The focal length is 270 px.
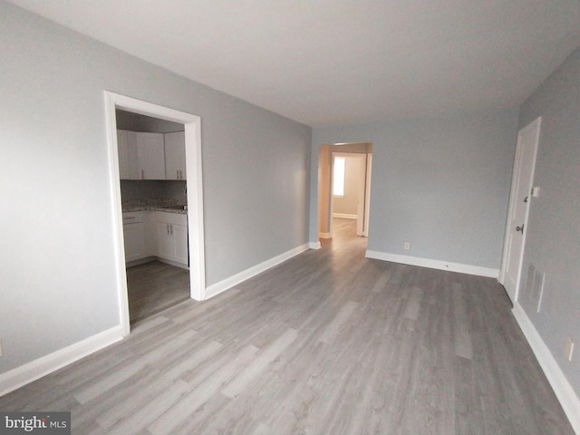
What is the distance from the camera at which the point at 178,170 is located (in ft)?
14.2

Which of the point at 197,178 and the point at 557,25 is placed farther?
the point at 197,178

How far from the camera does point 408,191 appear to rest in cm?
459

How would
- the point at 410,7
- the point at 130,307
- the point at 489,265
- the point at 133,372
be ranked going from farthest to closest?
1. the point at 489,265
2. the point at 130,307
3. the point at 133,372
4. the point at 410,7

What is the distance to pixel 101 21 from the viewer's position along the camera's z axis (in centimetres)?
180

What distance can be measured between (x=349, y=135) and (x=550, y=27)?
331 centimetres

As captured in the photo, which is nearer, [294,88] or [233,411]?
[233,411]

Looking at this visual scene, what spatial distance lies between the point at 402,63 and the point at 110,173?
2677mm

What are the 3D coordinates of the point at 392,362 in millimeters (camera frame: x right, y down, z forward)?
(833, 1171, 2156)

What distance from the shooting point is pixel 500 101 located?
3.39m

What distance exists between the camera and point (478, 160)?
4.00m

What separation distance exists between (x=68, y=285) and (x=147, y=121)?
359cm

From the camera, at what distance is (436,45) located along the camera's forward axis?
2.04 m

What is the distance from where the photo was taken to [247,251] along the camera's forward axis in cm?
389

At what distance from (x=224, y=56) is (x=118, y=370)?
2650mm

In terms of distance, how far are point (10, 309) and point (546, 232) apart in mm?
4207

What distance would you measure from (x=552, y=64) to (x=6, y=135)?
13.8 ft

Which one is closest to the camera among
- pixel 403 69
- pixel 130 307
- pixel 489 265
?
pixel 403 69

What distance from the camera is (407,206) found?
4.62 m

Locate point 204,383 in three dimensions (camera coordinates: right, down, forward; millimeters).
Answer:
(-611, 1186, 1899)

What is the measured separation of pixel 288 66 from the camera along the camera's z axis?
2.46 metres

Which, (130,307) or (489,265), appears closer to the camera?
(130,307)

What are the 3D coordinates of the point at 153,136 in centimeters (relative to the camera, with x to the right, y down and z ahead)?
(-224, -133, 437)
